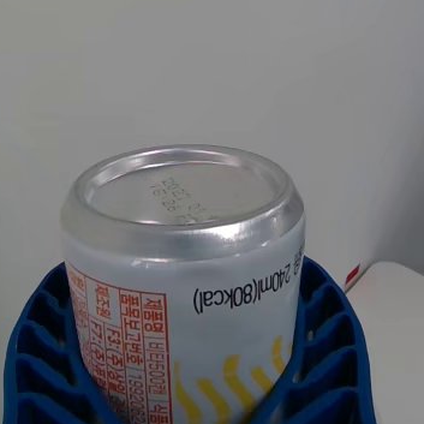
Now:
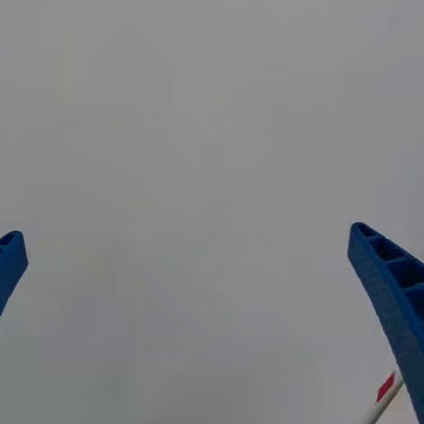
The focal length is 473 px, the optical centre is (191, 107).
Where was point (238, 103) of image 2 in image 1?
[254, 105]
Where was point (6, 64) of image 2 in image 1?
[132, 110]
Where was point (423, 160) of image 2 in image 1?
[386, 118]
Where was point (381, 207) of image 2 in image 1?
[351, 155]
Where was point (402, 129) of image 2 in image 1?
[370, 98]
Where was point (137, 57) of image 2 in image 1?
[197, 90]
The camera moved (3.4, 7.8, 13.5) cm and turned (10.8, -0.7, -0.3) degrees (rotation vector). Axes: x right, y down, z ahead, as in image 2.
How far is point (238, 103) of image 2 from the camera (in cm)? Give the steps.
Same point in image 1: (254, 105)
Lens distortion: small
With the camera's turn undone = (254, 105) rotated by (-10.8, 0.7, 0.3) degrees = (261, 196)
Disparity in y = 196 − 103 = 93 px
Pixels from centre = 196 − 107 = 89 px
Depth = (focal length × move down − pixels from centre × move ahead) / disparity = (473 × 7.8 − 89 × 13.5) / 93 = (3689.4 − 1201.5) / 93 = 2487.9 / 93 = 26.8 cm
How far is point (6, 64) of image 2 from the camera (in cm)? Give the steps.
Same point in image 1: (132, 110)
Lens distortion: small
With the camera's turn undone = (132, 110) rotated by (-10.8, 0.7, 0.3) degrees = (137, 200)
Disparity in y = 200 − 64 = 136 px
Pixels from centre = 200 − 107 = 93 px
Depth = (focal length × move down − pixels from centre × move ahead) / disparity = (473 × 7.8 − 93 × 13.5) / 136 = (3689.4 − 1255.5) / 136 = 2433.9 / 136 = 17.9 cm
